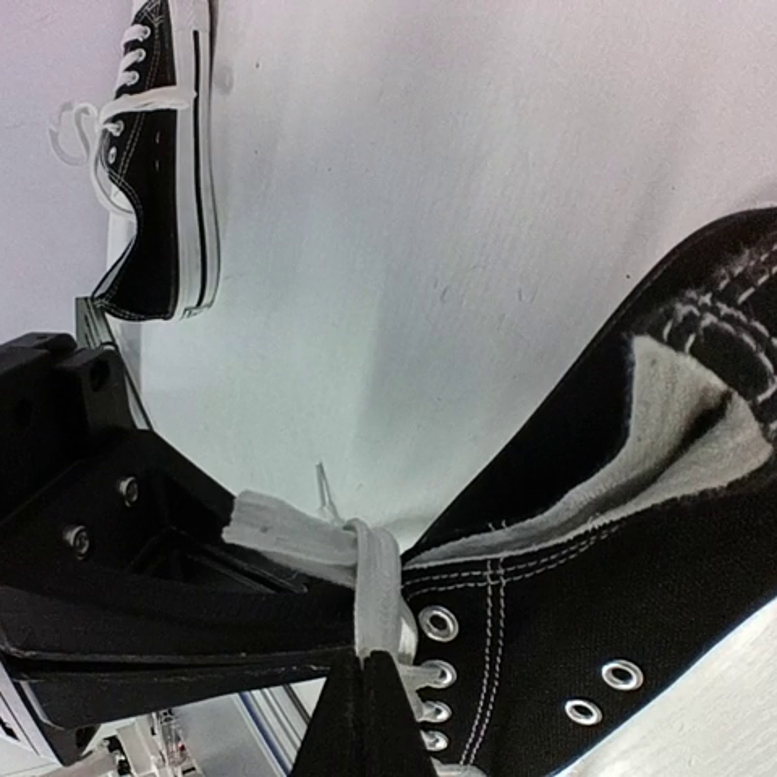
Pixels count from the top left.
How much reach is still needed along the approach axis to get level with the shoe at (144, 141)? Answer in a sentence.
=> Counting only the direction the gripper points, the shoe at (144, 141) is ahead of the jaw tips by 10.1 inches.
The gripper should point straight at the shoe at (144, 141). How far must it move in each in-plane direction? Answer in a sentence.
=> The sideways and vertical offset from the gripper's axis to the shoe at (144, 141) is 5.1 inches left and 3.5 inches up.
